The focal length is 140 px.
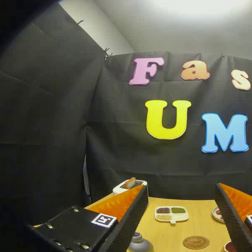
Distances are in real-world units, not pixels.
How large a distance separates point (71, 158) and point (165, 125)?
0.726 m

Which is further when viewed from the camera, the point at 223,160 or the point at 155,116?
the point at 155,116

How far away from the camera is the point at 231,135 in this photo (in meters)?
0.688

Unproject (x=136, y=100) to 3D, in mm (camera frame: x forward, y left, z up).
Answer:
(1011, -70, 212)

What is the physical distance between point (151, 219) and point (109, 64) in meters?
1.392

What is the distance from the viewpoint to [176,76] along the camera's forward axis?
953mm

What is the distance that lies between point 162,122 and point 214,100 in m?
0.410

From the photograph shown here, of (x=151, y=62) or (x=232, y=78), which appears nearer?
(x=232, y=78)

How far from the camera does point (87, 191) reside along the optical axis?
1.013 meters

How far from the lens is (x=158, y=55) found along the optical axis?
1079mm

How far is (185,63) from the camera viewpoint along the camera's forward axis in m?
0.962

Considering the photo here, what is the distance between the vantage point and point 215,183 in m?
0.650

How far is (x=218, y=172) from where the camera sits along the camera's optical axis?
66.1cm

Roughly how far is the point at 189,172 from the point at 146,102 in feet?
2.053

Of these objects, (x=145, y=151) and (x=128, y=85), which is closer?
(x=145, y=151)

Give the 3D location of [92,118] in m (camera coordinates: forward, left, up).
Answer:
(1.102, 0.279, 0.073)

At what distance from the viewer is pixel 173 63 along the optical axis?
3.282ft
